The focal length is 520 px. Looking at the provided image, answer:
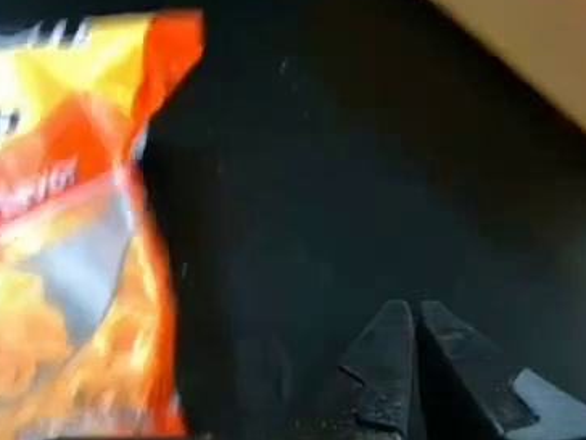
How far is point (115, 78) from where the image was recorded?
130 mm

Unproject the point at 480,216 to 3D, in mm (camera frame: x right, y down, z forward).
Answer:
(62, -1, 166)

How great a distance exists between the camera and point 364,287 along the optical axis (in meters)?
0.16

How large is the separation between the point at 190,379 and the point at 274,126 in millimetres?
85

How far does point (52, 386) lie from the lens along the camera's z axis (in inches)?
4.32

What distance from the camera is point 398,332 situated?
3.39 inches

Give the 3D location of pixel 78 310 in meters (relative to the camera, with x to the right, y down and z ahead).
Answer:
(-0.043, 0.019, 0.114)

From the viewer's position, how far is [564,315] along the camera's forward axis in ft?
0.50

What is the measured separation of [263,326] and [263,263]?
0.02 m

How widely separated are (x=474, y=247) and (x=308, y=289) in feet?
0.18

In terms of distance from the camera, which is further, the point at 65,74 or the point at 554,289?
the point at 554,289

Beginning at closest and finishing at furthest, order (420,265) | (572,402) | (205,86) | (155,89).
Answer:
1. (572,402)
2. (155,89)
3. (420,265)
4. (205,86)

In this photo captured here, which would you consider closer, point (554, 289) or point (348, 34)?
point (554, 289)

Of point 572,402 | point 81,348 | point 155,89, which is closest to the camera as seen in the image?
point 572,402

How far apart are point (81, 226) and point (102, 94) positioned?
0.102 feet

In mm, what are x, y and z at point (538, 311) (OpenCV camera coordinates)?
(76, 29, 153)

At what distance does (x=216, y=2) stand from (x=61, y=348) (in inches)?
5.49

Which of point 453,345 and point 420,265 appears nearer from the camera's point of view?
point 453,345

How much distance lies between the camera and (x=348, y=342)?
0.15 metres

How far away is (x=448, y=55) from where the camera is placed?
0.625ft

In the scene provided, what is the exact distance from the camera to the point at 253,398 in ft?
0.48

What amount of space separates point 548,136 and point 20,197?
0.16 metres

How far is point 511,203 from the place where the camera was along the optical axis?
0.548 feet
